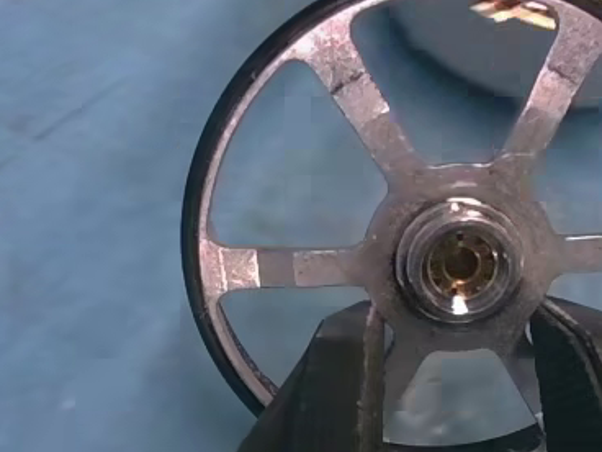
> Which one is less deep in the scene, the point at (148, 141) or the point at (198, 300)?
point at (198, 300)
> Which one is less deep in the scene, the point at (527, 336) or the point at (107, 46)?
point at (527, 336)
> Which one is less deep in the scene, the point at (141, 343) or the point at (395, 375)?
point at (395, 375)
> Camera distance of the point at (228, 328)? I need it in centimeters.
10.2
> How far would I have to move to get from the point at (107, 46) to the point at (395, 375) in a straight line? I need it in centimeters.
13.1
